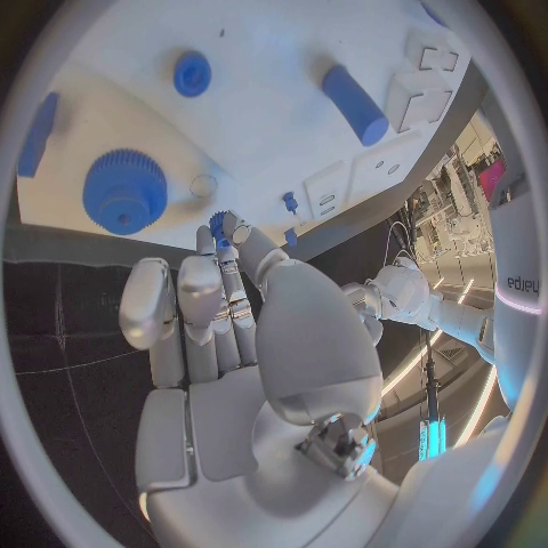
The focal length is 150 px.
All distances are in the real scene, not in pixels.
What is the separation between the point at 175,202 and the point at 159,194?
29 millimetres

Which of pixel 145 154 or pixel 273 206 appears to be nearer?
pixel 145 154

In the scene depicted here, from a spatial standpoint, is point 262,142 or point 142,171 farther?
point 262,142

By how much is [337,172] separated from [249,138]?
0.112m

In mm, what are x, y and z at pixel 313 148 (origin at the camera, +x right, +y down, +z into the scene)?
(39, -87, 114)

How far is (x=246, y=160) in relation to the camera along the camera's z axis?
10.3 centimetres

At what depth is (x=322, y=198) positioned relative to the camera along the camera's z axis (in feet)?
0.663

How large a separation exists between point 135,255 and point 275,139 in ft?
0.579

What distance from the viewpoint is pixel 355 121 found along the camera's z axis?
0.049m

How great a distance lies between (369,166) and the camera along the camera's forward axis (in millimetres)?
155

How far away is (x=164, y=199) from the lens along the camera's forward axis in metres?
0.087

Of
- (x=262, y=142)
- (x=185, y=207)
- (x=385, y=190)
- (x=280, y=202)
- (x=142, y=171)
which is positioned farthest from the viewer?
(x=385, y=190)

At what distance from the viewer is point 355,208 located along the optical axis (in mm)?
293

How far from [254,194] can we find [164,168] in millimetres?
87

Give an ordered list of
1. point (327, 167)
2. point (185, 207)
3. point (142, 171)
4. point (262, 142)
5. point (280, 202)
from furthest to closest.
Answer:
point (280, 202)
point (327, 167)
point (185, 207)
point (262, 142)
point (142, 171)

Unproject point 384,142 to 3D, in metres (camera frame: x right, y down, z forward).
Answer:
(0.132, -0.120, 0.121)

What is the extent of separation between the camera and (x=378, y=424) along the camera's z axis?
80.79 inches

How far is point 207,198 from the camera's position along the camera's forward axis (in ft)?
0.402

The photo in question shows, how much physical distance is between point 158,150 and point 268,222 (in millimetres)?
163

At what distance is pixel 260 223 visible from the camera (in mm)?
206

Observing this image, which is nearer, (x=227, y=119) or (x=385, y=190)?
(x=227, y=119)

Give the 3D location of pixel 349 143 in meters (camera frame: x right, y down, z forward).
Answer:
(0.078, -0.101, 0.116)
